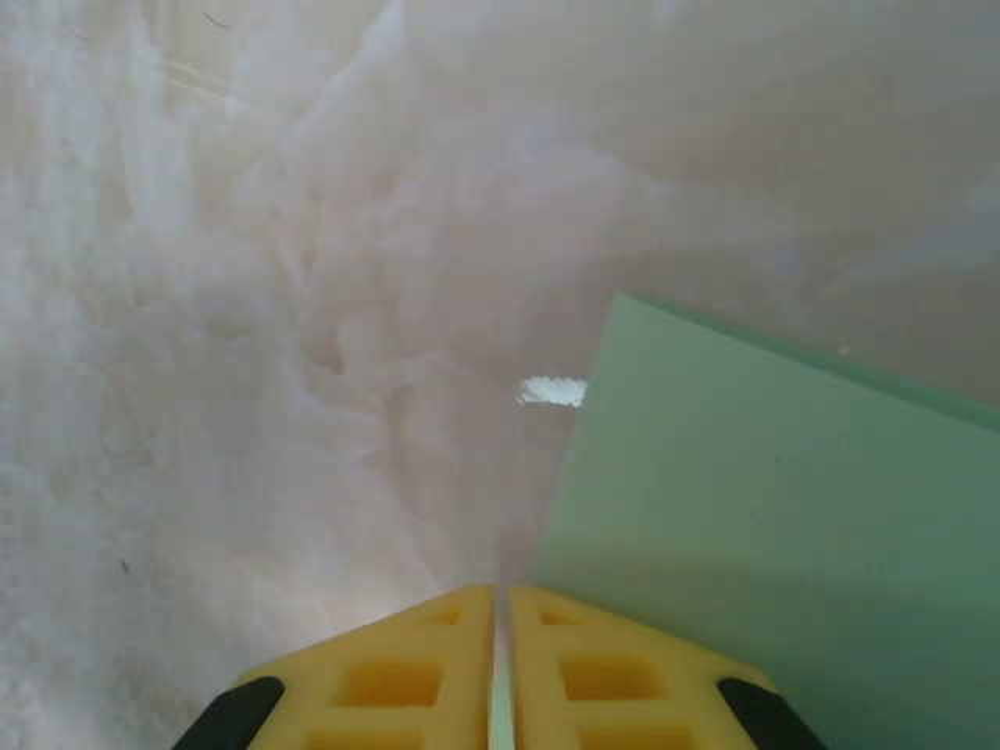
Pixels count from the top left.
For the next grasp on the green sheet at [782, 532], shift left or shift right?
I'm going with right.
